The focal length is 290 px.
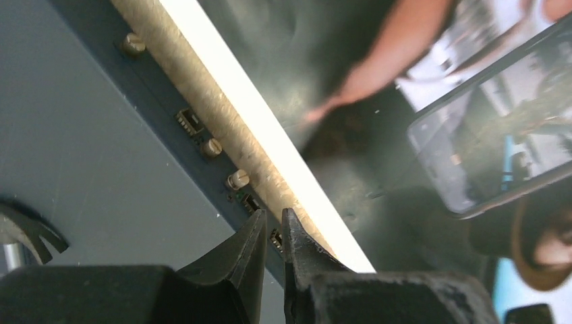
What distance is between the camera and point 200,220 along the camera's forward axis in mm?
158

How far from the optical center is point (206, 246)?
0.539 feet

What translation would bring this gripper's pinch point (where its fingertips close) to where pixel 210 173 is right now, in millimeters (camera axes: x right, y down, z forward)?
(-37, -20, 13)

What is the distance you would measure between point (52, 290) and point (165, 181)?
128mm

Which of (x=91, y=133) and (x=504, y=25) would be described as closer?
(x=504, y=25)

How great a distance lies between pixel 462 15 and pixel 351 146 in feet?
0.259

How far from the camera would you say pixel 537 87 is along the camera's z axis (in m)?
0.133

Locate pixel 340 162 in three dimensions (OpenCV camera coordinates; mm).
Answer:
(29, -2, 170)

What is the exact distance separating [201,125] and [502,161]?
16.5cm

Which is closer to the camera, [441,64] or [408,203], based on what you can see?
[441,64]

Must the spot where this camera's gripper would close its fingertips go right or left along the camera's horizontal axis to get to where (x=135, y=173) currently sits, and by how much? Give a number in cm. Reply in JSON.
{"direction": "left", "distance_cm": 7.5}

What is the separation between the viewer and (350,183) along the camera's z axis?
0.572 ft

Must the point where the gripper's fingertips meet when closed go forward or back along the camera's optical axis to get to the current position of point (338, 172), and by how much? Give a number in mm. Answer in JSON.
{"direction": "forward", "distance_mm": 25}

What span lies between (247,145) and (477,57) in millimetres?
129

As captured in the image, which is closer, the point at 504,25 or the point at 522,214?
the point at 504,25

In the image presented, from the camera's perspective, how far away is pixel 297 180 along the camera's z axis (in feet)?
0.599

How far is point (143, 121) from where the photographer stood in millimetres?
141

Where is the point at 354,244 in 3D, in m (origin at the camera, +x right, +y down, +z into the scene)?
(0.042, 0.052, 0.191)

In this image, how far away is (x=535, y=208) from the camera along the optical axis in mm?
155

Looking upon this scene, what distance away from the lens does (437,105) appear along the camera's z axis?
146mm

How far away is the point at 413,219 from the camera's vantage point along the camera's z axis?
0.570 ft

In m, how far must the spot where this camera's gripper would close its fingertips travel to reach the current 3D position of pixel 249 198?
0.034

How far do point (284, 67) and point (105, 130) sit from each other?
9.9cm

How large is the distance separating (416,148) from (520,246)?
8.5 centimetres

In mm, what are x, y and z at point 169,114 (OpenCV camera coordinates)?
(-66, -28, 158)
